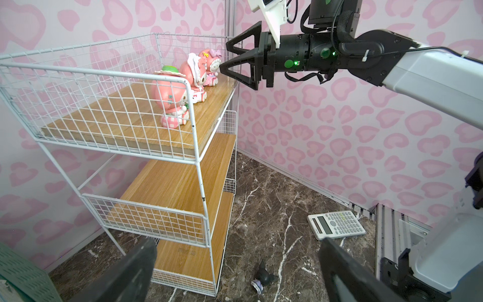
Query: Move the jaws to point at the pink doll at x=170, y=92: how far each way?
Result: left 6.9 cm / up 5.8 cm
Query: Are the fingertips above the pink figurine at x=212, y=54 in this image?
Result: no
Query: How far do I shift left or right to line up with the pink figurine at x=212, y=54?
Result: left 4.4 cm
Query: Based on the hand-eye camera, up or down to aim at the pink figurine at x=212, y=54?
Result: up
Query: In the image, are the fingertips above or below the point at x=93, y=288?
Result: above
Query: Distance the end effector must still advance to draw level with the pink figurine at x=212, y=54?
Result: 28.7 cm
